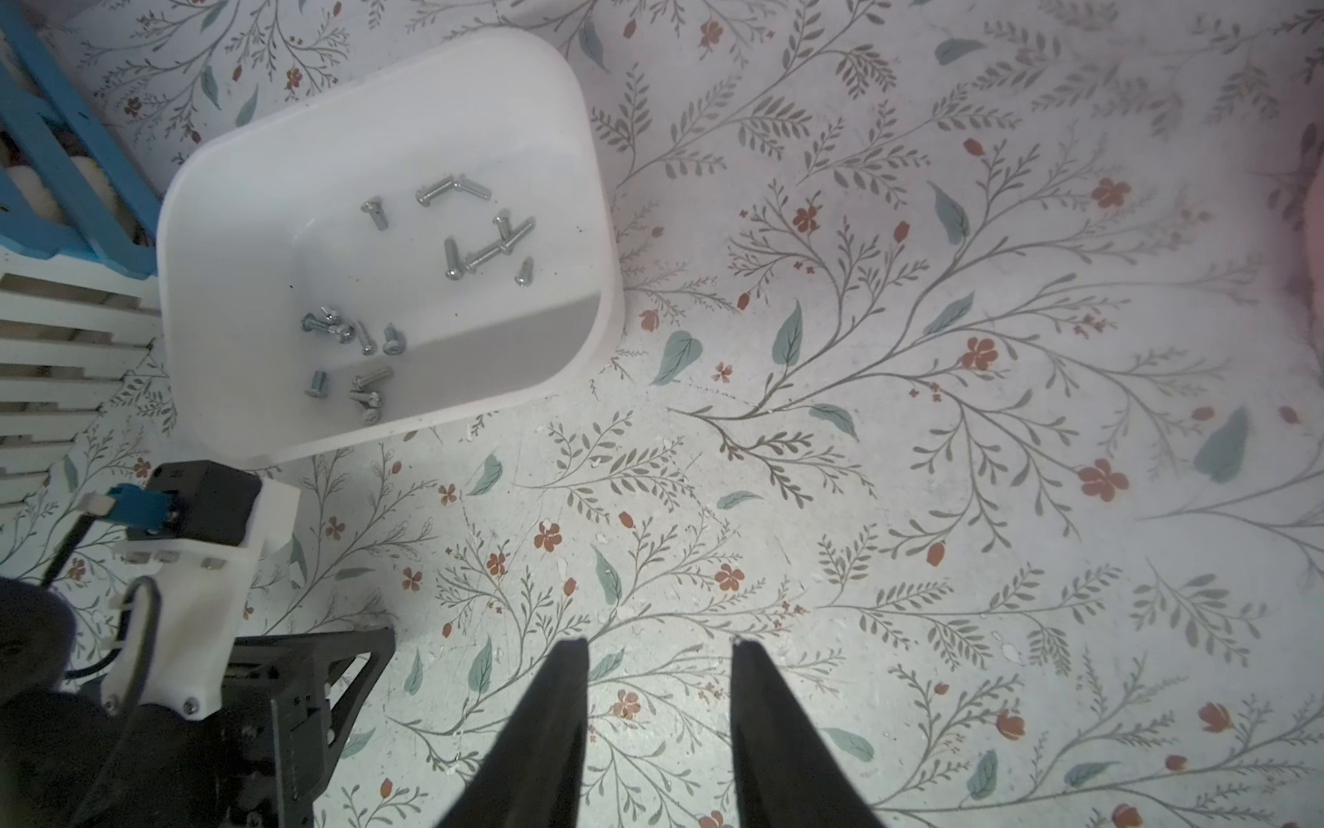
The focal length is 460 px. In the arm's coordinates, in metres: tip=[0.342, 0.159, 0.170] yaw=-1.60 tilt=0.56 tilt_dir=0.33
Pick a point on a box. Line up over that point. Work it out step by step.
Box: pixel (515, 350)
Going straight down, the gripper lands at: (722, 524)
Offset right in the image ≈ -0.122 m
Offset up in the image ≈ 0.090 m
Image right, in the arm's axes = (cos(yaw), sin(yaw)) = (cos(-1.60), sin(-1.60)) = (-0.029, -1.000)
Image up, in the arm's axes = (-sin(yaw), cos(yaw)) = (1.000, -0.029)
Move = offset right × image right + offset up × image up = -0.122 × (-0.029, -1.000) + 0.090 × (1.000, -0.029) = (0.094, 0.119) m
Goal = tip + move = (0.342, 0.159) + (0.094, 0.119) = (0.436, 0.278) m
Distance to move = √(0.094² + 0.119²) = 0.152 m
Already lined up (within 0.02 m)? 0.152 ≥ 0.02, so no
